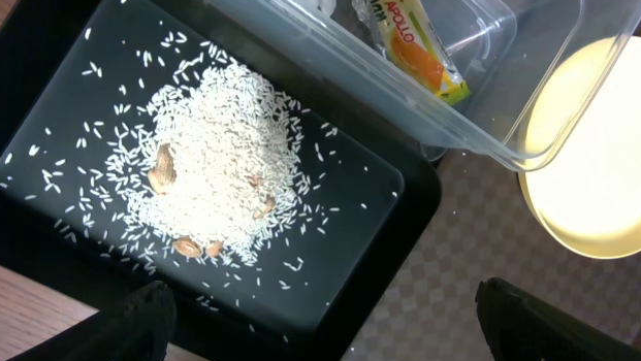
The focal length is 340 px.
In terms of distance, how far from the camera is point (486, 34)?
261 mm

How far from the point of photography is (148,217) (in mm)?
237

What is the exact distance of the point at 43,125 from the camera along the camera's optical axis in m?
0.220

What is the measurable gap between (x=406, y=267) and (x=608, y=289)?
21.1cm

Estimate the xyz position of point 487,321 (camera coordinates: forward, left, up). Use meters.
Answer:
(0.086, -0.043, -0.037)

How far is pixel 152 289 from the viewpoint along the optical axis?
8.9 centimetres

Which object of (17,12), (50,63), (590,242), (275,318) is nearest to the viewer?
(17,12)

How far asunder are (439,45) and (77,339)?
0.251 m

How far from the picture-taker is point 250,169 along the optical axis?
244 millimetres

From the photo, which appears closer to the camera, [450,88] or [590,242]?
[450,88]

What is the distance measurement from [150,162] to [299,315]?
0.524 ft

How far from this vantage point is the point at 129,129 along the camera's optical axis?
0.750ft

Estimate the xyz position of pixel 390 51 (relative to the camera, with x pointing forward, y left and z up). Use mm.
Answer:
(244, -51, 95)

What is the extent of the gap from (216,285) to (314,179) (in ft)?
0.353

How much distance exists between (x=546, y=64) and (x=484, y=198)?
117 mm

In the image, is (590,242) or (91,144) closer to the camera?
(91,144)

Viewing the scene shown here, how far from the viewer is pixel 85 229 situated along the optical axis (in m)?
0.231

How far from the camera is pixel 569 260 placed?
0.304m

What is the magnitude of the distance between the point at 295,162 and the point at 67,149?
0.154 metres

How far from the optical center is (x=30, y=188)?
0.223m

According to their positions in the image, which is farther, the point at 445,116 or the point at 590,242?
the point at 590,242

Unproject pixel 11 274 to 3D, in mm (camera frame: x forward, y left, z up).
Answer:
(230, 212, -65)

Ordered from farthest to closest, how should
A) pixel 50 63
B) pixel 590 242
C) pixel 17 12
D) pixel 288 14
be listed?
pixel 590 242, pixel 50 63, pixel 17 12, pixel 288 14
